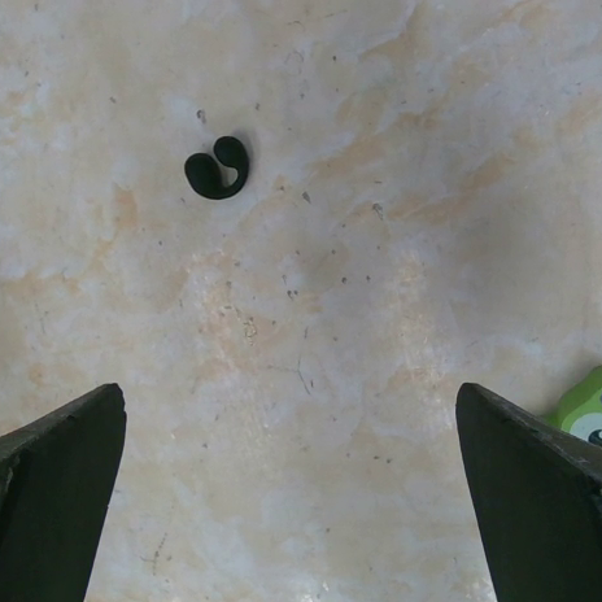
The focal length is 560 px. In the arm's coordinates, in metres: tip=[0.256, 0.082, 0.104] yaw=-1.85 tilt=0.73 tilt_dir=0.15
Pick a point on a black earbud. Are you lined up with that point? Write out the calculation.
Black earbud: at (203, 171)
Where the gripper would land if it went straight down: (371, 319)
Offset right in the image ≈ -0.068 m
Offset up in the image ≈ 0.060 m
Image right, in the arm's axes = (cos(yaw), sin(yaw)) = (cos(-1.85), sin(-1.85)) = (-0.276, -0.961)
Image up, in the arm's axes = (-sin(yaw), cos(yaw)) = (0.961, -0.276)
Move = offset right × image right + offset up × image up = -0.068 × (-0.276, -0.961) + 0.060 × (0.961, -0.276) = (0.076, 0.049) m
Goal = tip + move = (0.256, 0.082) + (0.076, 0.049) = (0.332, 0.131) m
Length of the move = √(0.076² + 0.049²) = 0.090 m
Lined up (within 0.02 m)? 0.090 ≥ 0.02, so no
